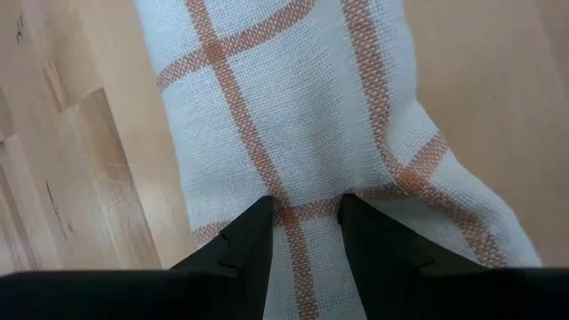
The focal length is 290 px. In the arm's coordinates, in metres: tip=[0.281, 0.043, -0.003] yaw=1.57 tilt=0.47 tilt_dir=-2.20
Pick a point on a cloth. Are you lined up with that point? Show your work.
Cloth: at (303, 127)
Going straight down, the gripper lands at: (312, 207)
Error right in the image ≈ -0.004 m
Error up in the image ≈ 0.031 m
Image right, in the arm's axes = (cos(yaw), sin(yaw)) = (cos(1.57), sin(1.57)) = (0.001, 1.000)
Image up, in the arm's axes = (-sin(yaw), cos(yaw)) = (-1.000, 0.001)
Move = error right * image right + error up * image up = -0.004 * (0.001, 1.000) + 0.031 * (-1.000, 0.001) = (-0.031, -0.004) m
New position = tip + move = (0.281, 0.043) + (-0.031, -0.004) = (0.250, 0.039) m
Distance to move = sqrt((-0.031)^2 + (-0.004)^2) = 0.031 m
Lined up (within 0.02 m)? 0.031 >= 0.02, so no
